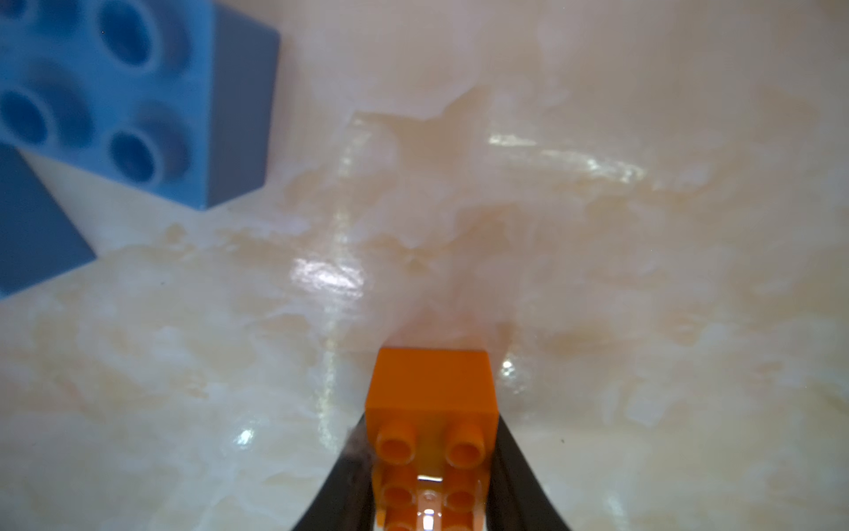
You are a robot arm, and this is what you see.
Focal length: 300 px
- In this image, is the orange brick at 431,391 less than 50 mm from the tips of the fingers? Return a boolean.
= True
